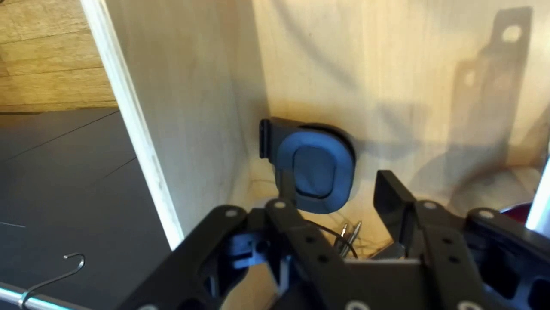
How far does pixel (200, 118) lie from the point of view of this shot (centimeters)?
18.6 cm
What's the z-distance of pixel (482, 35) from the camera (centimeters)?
15.7 cm
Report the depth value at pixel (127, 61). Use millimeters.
136 mm
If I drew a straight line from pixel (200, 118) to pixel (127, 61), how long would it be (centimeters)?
5.7 cm
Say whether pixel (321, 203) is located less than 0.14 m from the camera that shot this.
No
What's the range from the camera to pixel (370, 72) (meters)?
0.185 m
